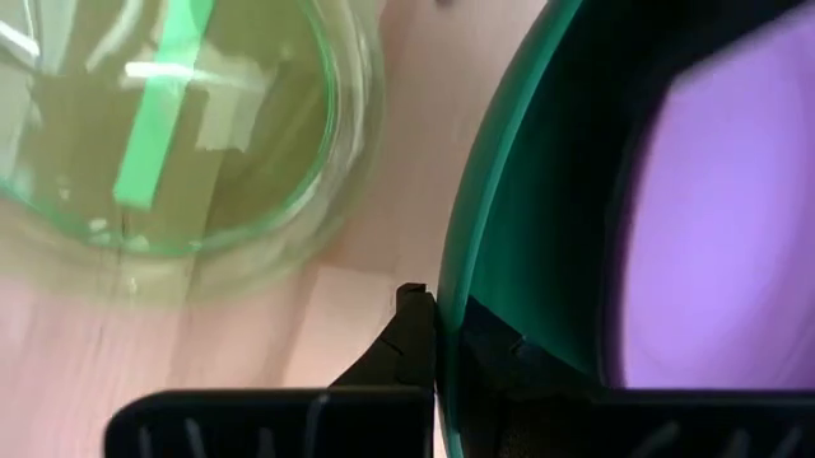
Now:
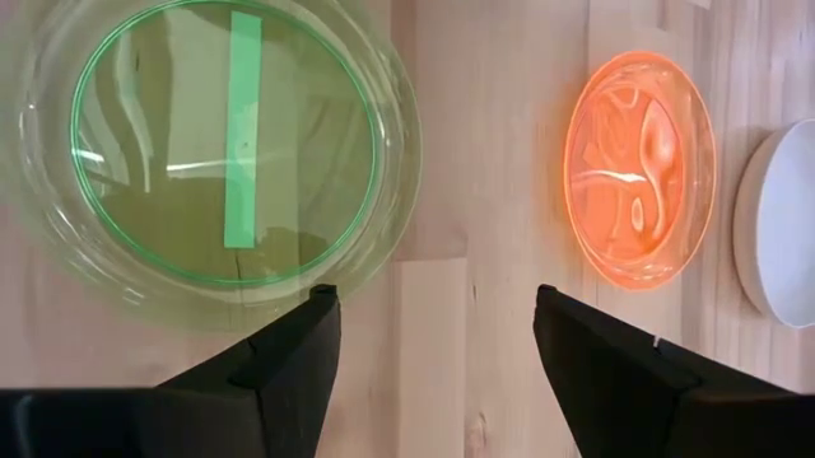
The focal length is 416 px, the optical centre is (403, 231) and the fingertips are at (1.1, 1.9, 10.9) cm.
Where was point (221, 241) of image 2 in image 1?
[110, 185]
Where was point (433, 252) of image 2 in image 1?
[357, 264]
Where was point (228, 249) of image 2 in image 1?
[117, 201]
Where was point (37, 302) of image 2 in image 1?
out of view
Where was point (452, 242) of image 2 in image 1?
[382, 257]
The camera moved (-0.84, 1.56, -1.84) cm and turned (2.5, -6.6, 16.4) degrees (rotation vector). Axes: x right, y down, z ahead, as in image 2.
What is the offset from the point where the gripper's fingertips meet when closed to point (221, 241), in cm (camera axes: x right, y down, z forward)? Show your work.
Match in image 1: (110, 185)
Lens distortion: small
Corrected for the turn = (110, 185) rotated by (-2.5, 6.6, -16.4) degrees = (178, 278)
Disparity in x = 178 − 221 = -43 px
Pixels from centre = 178 − 403 = -225 px
Depth = (focal length × move right − pixels from centre × move ahead) ÷ disparity = (416 × (-0.84) − (-225) × (-1.84)) ÷ (-43) = (-349.44 − 414) ÷ (-43) = -763.44 ÷ (-43) = 17.8 cm
Right of the camera = (x − centre x) × depth ÷ focal length = (221 − 403) × 17.8 ÷ 416 = -7.8 cm
Down from the camera = (y − centre y) × depth ÷ focal length = (241 − 231) × 17.8 ÷ 416 = 0.4 cm
Offset = (right, down, depth) − fingertips = (-7.8, 0.4, 17.8) − (1.1, 1.9, 10.9) = (-8.9, -1.5, 6.9) cm
If I closed now, would that point be between the fingertips? no
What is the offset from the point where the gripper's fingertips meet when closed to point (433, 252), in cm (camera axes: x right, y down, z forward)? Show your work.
Match in image 1: (357, 264)
Lens distortion: small
Corrected for the turn = (357, 264) rotated by (-2.5, 6.6, -16.4) degrees = (418, 287)
Disparity in y = 287 − 252 = 35 px
Pixels from centre = 287 − 231 = 56 px
Depth = (focal length × move down − pixels from centre × move ahead) ÷ disparity = (416 × 1.56 − 56 × (-1.84)) ÷ 35 = (648.96 − (-103.04)) ÷ 35 = 752 ÷ 35 = 21.5 cm
Right of the camera = (x − centre x) × depth ÷ focal length = (433 − 403) × 21.5 ÷ 416 = 1.6 cm
Down from the camera = (y − centre y) × depth ÷ focal length = (252 − 231) × 21.5 ÷ 416 = 1.1 cm
Offset = (right, down, depth) − fingertips = (1.6, 1.1, 21.5) − (1.1, 1.9, 10.9) = (0.5, -0.8, 10.6) cm
If I closed now, would that point be between the fingertips? no
